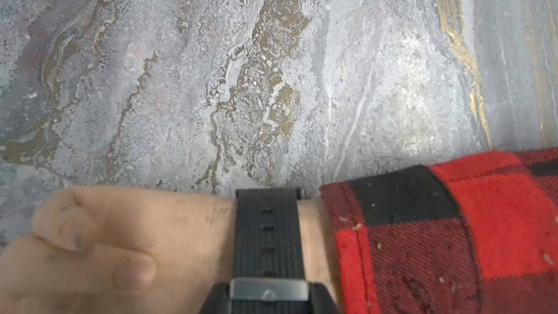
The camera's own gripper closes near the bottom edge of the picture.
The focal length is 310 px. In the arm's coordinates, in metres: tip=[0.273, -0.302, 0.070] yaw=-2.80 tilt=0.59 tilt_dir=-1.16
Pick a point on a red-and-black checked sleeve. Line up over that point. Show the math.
Red-and-black checked sleeve: at (548, 256)
Spot straight below the gripper: (271, 302)
Gap right in the image ≈ 0.090 m
Gap up in the image ≈ 0.011 m
Image right, in the arm's axes = (cos(yaw), sin(yaw)) = (cos(-2.80), sin(-2.80)) = (-0.942, -0.335)
Image up, in the arm's axes = (-sin(yaw), cos(yaw)) = (0.335, -0.942)
Move = gap right · image right + gap up · image up = 0.090 · (-0.942, -0.335) + 0.011 · (0.335, -0.942) = (-0.081, -0.041) m
Goal = tip + move = (0.273, -0.302) + (-0.081, -0.041) = (0.192, -0.343) m
Distance to move = √((-0.081)² + (-0.041)²) = 0.091 m
Lined up before the move (within 0.02 m)? 0.091 ≥ 0.02, so no
